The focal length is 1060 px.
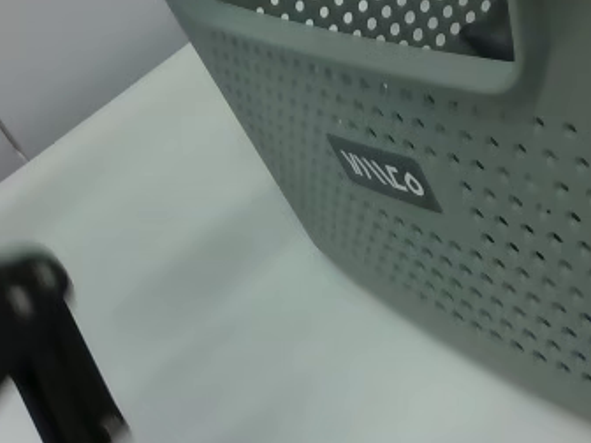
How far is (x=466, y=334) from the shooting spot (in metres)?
0.390

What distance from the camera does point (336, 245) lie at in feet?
1.516

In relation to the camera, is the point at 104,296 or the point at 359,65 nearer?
the point at 359,65

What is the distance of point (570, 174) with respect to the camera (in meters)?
0.267

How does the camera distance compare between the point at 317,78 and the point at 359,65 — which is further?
the point at 317,78

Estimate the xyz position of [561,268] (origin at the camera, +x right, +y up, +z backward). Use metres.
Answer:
(0.074, -0.013, -0.301)

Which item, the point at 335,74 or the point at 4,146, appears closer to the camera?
the point at 335,74

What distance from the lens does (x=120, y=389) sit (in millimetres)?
509

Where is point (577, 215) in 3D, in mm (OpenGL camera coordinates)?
(73, 1, -278)

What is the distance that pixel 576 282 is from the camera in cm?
30.1

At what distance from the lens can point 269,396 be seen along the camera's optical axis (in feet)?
1.491

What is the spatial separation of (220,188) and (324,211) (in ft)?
0.614

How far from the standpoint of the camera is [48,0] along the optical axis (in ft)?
2.624

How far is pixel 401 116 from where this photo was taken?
31.7cm

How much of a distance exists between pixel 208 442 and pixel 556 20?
27.6 centimetres

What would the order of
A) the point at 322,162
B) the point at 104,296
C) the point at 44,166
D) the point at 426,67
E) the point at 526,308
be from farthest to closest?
the point at 44,166, the point at 104,296, the point at 322,162, the point at 526,308, the point at 426,67

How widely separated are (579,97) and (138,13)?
0.638 metres

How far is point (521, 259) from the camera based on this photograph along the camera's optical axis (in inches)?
12.38

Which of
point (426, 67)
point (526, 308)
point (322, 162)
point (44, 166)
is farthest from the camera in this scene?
point (44, 166)

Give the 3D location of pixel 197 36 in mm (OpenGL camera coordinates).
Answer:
(-39, 74, -429)

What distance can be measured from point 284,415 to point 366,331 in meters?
0.052

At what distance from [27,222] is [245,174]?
0.175m

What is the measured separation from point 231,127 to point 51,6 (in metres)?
0.216
